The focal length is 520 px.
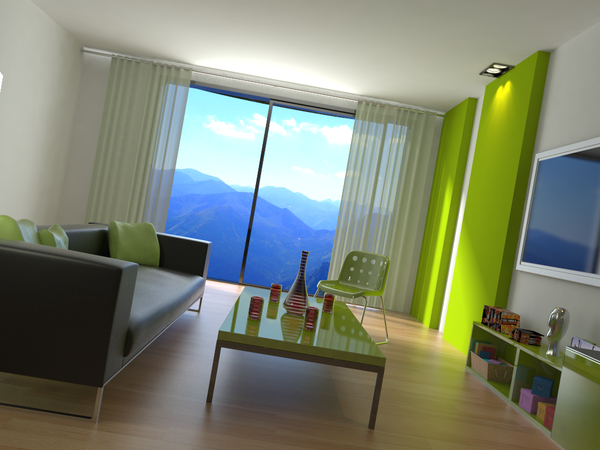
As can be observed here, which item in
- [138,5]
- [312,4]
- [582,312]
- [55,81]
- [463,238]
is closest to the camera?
[582,312]

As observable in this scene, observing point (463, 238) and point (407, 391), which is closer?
point (407, 391)

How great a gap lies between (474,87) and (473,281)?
2.10 m

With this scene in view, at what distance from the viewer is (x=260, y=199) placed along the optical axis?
12845mm

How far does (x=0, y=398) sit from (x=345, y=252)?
481 centimetres

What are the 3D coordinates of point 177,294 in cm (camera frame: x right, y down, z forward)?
(-77, 43, 324)

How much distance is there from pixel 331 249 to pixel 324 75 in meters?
7.26

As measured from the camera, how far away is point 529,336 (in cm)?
343

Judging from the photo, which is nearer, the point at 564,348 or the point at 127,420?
the point at 127,420

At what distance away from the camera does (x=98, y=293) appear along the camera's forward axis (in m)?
2.01

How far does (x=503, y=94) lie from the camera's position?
4843 mm

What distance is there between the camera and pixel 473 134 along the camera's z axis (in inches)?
227

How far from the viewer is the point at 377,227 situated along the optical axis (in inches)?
258

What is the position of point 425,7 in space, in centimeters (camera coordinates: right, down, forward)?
(93, -160, 383)

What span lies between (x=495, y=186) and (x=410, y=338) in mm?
1640

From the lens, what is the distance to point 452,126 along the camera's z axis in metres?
6.30

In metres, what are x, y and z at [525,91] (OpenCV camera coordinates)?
(1.89, -1.12, 4.35)

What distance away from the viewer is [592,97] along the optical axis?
352 cm

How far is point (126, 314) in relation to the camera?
220cm

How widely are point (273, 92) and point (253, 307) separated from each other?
14.4ft

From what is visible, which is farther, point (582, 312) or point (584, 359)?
point (582, 312)

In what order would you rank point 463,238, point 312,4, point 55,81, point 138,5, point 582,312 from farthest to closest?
point 55,81
point 463,238
point 138,5
point 312,4
point 582,312

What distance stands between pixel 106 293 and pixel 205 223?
10760 mm
